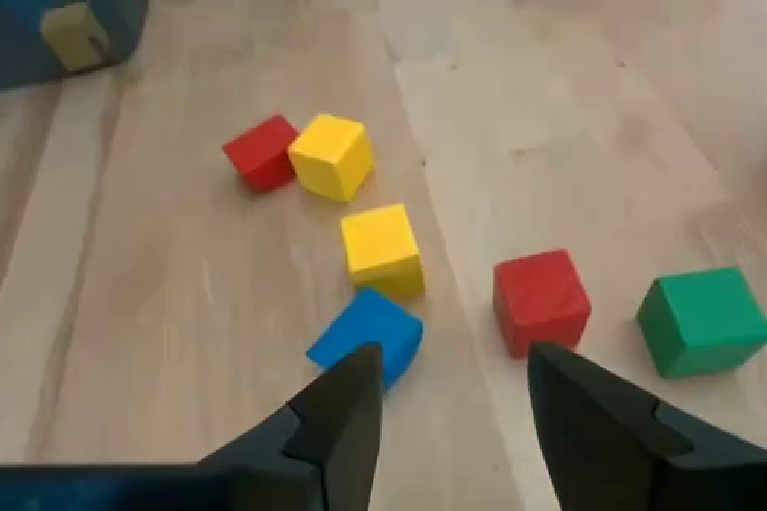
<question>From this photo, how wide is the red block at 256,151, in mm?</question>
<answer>35 mm</answer>
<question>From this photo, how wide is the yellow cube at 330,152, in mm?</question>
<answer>38 mm</answer>
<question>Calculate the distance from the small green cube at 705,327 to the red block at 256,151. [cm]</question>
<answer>22.3 cm</answer>
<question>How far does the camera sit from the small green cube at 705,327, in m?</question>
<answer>0.170 m</answer>
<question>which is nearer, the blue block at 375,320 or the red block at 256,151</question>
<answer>the blue block</answer>
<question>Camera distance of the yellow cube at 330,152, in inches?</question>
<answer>9.5 in</answer>
